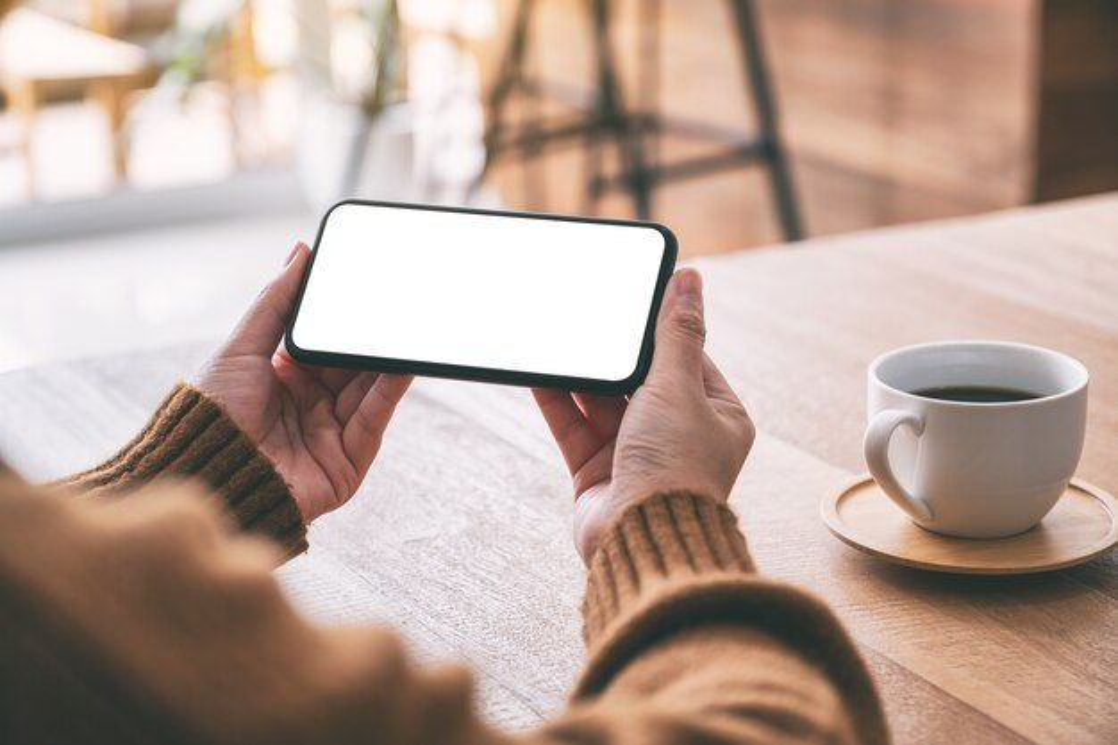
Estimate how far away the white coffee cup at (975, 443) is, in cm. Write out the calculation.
Edge pixels: (862, 440), (1084, 439)
True size ≈ 7.6 cm
Size in the image = √((1084 - 862)² + (440 - 439)²) = 222 px
Focal length ≈ 2410 px
Depth = focal length · true size / size in the image = 2410 · 7.6 / 222 = 82.5 cm
